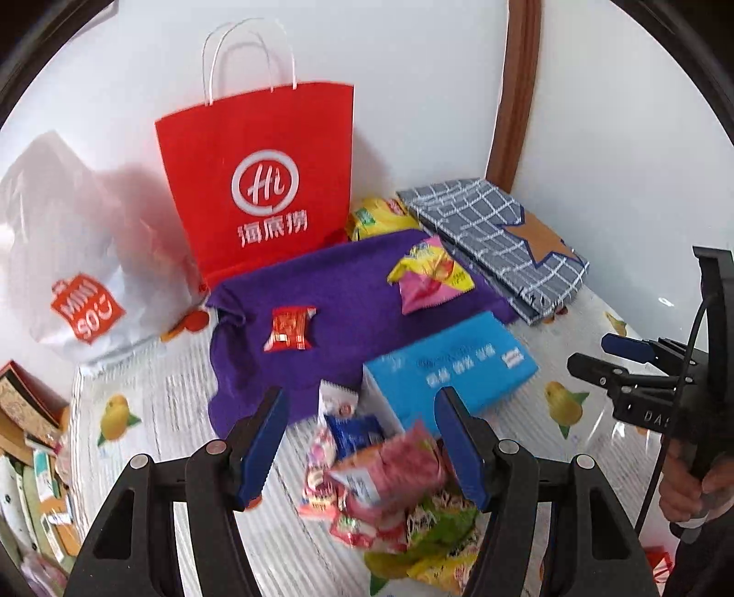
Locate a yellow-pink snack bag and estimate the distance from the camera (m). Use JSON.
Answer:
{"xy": [427, 276], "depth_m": 0.335}

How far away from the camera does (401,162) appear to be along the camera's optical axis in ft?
1.597

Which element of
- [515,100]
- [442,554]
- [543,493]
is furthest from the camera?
[515,100]

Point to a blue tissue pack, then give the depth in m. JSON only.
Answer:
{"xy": [459, 368], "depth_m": 0.232}

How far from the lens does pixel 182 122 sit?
0.192 meters

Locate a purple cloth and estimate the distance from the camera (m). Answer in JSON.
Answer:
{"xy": [340, 285], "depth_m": 0.391}

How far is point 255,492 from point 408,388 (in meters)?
0.167

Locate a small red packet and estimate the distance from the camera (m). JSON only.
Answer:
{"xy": [289, 329], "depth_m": 0.306}

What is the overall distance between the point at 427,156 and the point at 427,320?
0.381 m

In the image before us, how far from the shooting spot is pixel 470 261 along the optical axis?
394 mm

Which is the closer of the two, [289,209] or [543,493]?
[543,493]

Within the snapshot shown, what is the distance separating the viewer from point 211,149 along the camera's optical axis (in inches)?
9.18

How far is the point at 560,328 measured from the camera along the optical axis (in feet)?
1.123

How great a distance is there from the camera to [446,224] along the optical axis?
0.408 metres

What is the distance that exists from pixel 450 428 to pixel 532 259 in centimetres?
45.1

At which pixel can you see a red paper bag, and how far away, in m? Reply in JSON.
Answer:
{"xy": [262, 184], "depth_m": 0.296}

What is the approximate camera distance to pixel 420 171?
20.63 inches

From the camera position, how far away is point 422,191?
1.614ft

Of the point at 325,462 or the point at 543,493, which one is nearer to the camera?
the point at 543,493

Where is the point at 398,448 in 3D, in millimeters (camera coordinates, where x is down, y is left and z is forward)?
(89, -26, 179)

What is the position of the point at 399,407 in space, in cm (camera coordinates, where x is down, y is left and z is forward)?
(6.8, -3.0, 21.0)

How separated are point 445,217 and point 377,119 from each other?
0.213 meters

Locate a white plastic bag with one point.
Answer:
(78,257)
